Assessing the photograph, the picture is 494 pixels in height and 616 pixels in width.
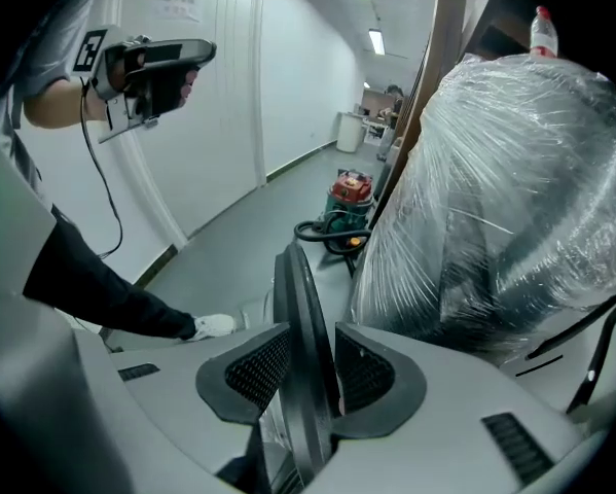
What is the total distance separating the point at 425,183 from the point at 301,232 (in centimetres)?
91.7

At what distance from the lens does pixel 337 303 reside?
0.847 meters

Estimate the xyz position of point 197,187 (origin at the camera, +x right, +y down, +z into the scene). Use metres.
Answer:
(-0.785, -0.425, 0.938)

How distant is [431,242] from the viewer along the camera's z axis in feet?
0.863

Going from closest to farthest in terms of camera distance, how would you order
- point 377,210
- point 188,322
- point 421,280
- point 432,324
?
1. point 432,324
2. point 421,280
3. point 188,322
4. point 377,210

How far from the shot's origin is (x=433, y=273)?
24.4 cm

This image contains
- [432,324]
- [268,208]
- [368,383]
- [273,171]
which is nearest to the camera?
[368,383]

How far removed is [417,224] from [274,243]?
0.921m

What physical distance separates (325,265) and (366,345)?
945mm

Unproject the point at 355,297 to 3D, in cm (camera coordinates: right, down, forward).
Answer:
(20.4, 22.0, 63.8)

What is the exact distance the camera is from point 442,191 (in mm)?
247

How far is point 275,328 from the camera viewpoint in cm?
9.5

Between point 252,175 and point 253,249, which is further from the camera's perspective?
point 252,175

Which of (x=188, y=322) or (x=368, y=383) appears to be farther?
(x=188, y=322)

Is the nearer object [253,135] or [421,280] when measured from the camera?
[421,280]

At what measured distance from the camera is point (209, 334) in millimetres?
609

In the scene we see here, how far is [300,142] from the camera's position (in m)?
1.966

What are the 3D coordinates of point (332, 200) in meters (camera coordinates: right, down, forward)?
(0.163, -0.309, 0.998)

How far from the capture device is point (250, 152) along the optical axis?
1247mm

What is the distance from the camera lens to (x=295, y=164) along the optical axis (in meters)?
2.094

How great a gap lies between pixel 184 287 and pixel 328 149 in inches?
129.60

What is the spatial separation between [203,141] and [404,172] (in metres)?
1.185

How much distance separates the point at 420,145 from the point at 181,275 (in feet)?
4.492
